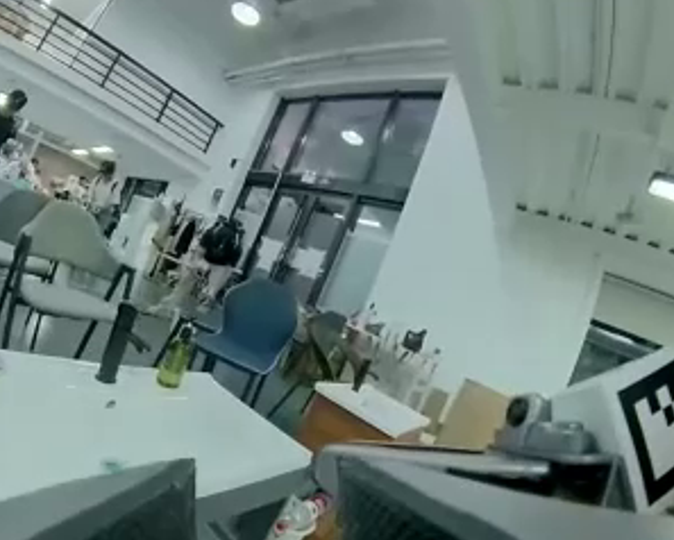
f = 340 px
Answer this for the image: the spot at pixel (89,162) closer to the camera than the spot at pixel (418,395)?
no
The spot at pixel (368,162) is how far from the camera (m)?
5.12 metres
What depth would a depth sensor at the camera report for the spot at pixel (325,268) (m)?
4.93 metres
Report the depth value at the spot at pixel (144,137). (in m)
5.19 metres
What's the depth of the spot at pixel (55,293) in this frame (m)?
1.02 metres
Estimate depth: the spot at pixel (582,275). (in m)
3.29 metres
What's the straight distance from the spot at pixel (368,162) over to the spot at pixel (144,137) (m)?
3.84 metres
